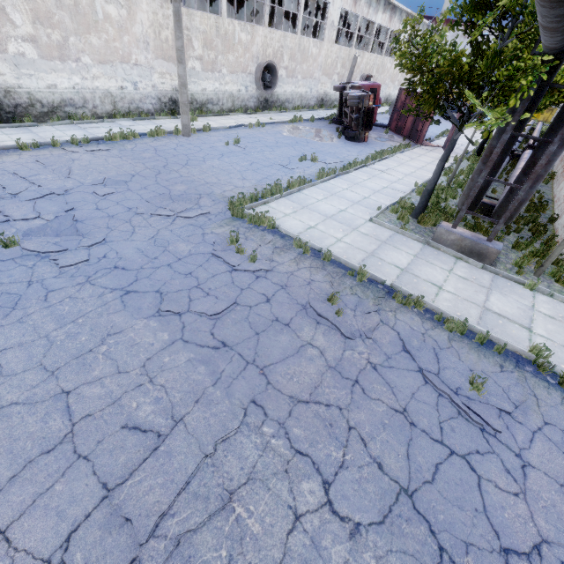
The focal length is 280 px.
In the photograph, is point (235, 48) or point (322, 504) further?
point (235, 48)

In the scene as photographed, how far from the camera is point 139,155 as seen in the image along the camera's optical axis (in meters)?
11.9

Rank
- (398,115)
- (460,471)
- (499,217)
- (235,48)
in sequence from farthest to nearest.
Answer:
(398,115) > (235,48) > (499,217) > (460,471)

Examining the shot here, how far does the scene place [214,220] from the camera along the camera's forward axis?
8375mm

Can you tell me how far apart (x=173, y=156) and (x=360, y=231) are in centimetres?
890

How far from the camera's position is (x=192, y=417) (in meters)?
3.92

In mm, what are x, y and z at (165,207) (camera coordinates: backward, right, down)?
(-8602, -3562, -2271)

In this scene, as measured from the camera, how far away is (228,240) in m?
7.59

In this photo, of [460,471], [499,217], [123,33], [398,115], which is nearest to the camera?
[460,471]

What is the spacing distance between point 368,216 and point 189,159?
8.10m

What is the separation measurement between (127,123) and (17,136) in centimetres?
516

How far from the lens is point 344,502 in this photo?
3.41 metres

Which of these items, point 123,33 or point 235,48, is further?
point 235,48

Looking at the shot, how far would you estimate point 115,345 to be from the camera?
15.4 ft

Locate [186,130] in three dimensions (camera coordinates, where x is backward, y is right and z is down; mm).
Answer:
(-14852, -5036, -7960)

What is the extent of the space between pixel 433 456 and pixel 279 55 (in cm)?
2823

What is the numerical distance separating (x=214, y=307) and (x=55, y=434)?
2.87 meters

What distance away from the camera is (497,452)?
411 cm

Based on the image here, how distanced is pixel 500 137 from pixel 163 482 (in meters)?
10.3

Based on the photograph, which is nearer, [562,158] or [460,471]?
[460,471]

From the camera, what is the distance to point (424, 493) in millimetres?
3588

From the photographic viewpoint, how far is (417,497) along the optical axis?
3.55 metres

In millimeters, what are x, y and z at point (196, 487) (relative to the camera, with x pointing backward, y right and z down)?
(-3307, -997, 2413)
